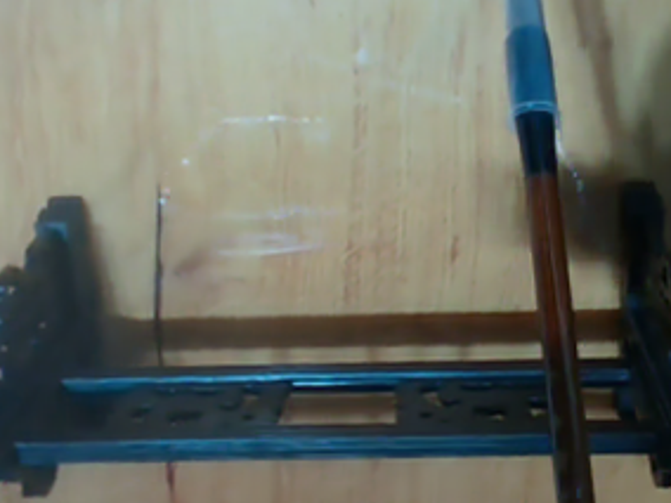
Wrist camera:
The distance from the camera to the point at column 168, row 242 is 0.468 metres.
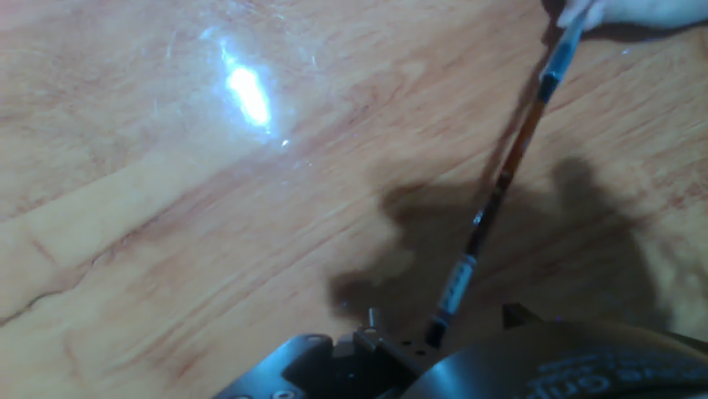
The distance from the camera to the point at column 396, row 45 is 0.329 metres.
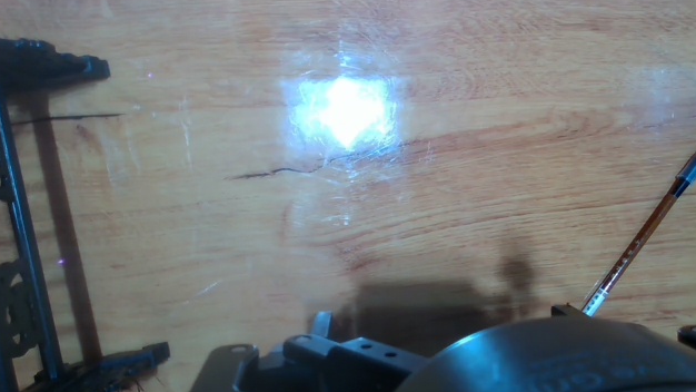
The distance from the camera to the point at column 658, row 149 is 0.419 metres.
